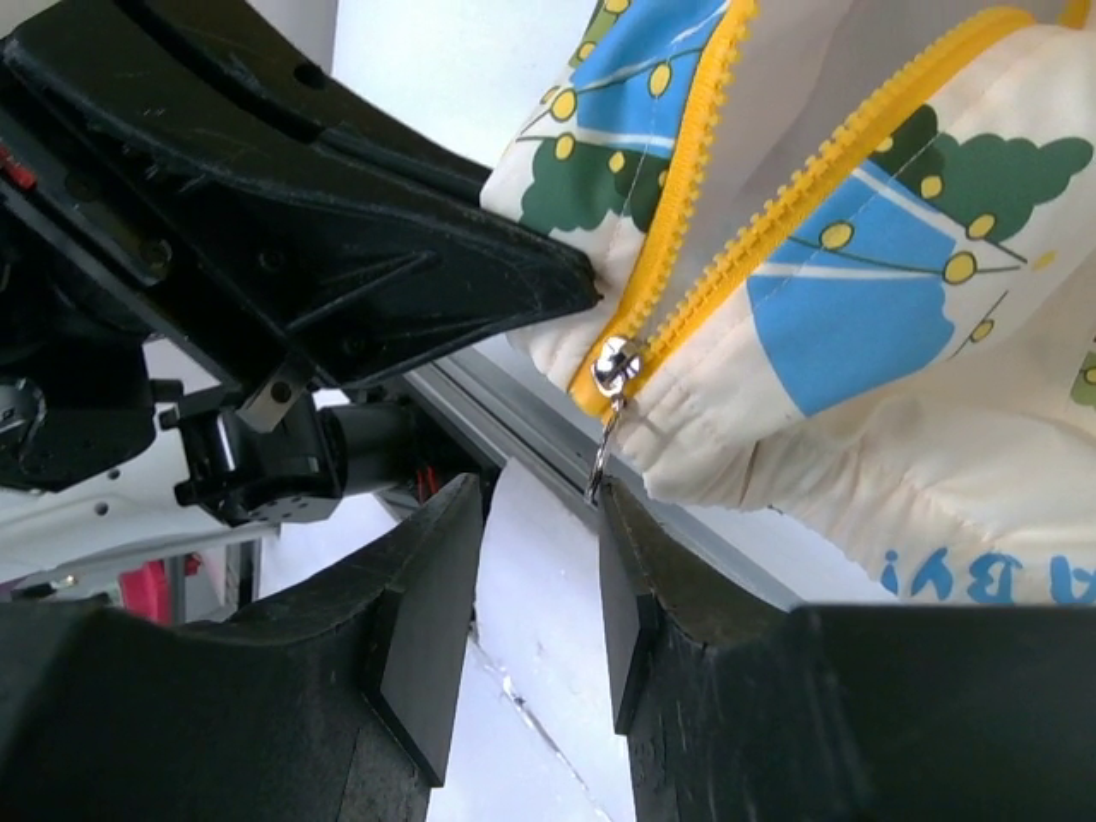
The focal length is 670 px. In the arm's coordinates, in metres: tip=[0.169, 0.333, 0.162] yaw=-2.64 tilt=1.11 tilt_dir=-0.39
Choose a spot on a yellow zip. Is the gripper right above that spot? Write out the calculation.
Yellow zip: at (946, 59)
Going straight down, the gripper lands at: (871, 436)
Error right in the image ≈ 0.068 m
Error up in the image ≈ 0.080 m
Image right, in the arm's axes = (cos(yaw), sin(yaw)) = (cos(-2.64), sin(-2.64)) = (-0.877, -0.481)
Image up, in the arm's axes = (-sin(yaw), cos(yaw)) = (0.481, -0.877)
Move = error right · image right + error up · image up = 0.068 · (-0.877, -0.481) + 0.080 · (0.481, -0.877) = (-0.021, -0.103) m
Goal = tip + move = (0.169, 0.333) + (-0.021, -0.103) = (0.148, 0.230) m
Length of the move = √((-0.021)² + (-0.103)²) = 0.105 m
Lined up (within 0.02 m)? 0.105 ≥ 0.02, so no
